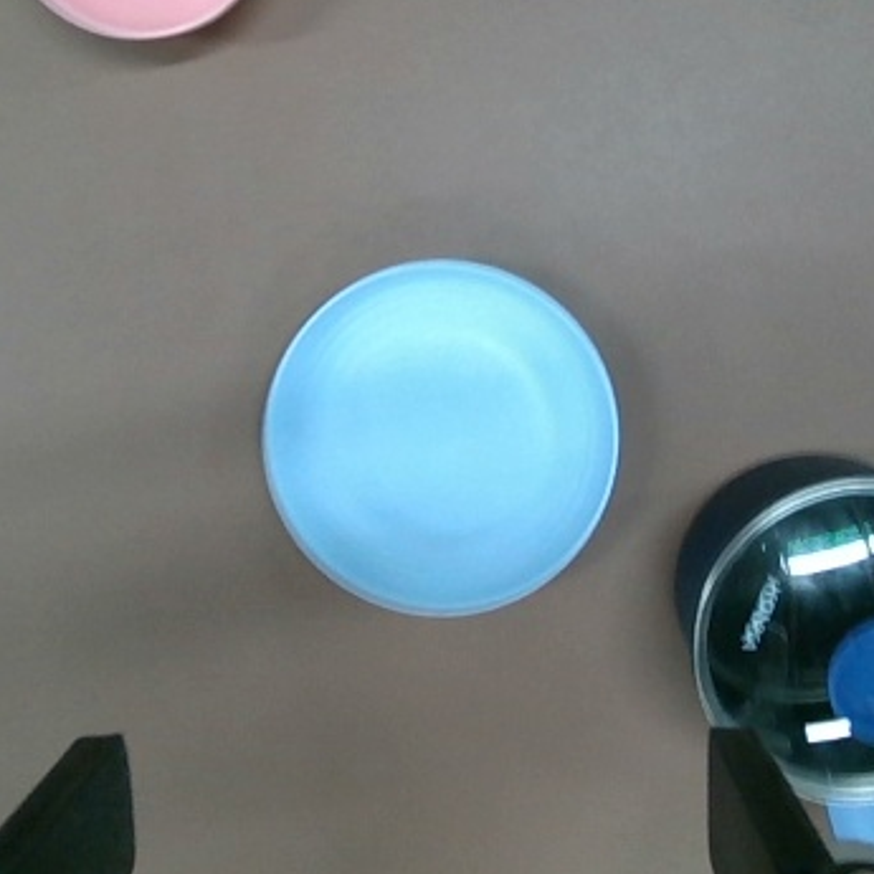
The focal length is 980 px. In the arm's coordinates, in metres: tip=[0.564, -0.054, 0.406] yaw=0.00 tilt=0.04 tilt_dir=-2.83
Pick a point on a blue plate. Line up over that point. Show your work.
Blue plate: at (442, 419)
Going straight down, the gripper lands at: (488, 403)
Offset right in the image: about -0.027 m
Offset up in the image: about -0.009 m
Image right, in the arm's axes = (cos(yaw), sin(yaw)) = (cos(0.00), sin(0.00)) = (1.000, 0.000)
Image up, in the arm's axes = (-sin(yaw), cos(yaw)) = (0.000, 1.000)
Move = offset right * image right + offset up * image up = -0.027 * (1.000, 0.000) + (-0.009) * (0.000, 1.000) = (-0.027, -0.009) m
Goal = tip + move = (0.564, -0.054) + (-0.027, -0.009) = (0.537, -0.063) m
Distance to move = sqrt((-0.027)^2 + (-0.009)^2) = 0.028 m
Lined up before moving (within 0.02 m)? 0.028 >= 0.02, so no
